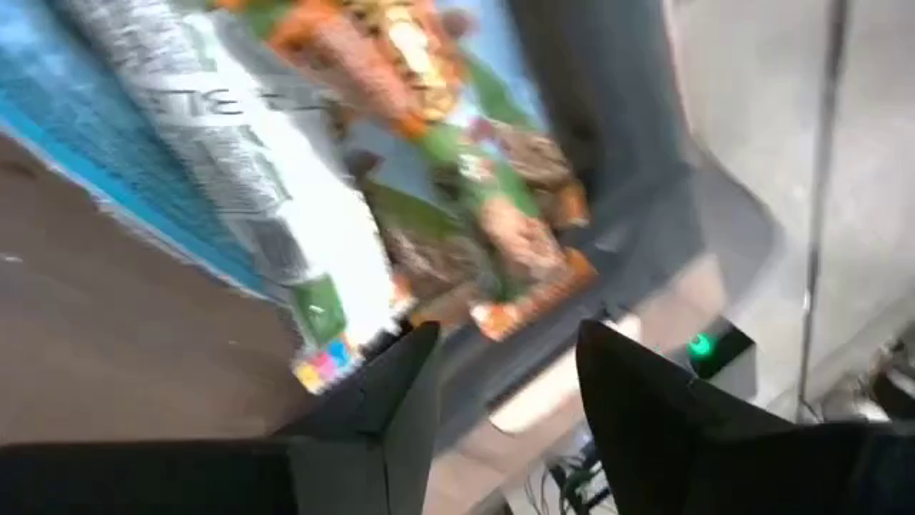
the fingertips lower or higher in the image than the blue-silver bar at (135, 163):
lower
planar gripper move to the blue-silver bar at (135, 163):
left: 7.5 centimeters; up: 4.2 centimeters
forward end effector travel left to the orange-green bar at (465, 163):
1.2 centimeters
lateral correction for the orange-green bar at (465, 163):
left: 1.1 centimeters
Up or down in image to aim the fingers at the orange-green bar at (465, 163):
up
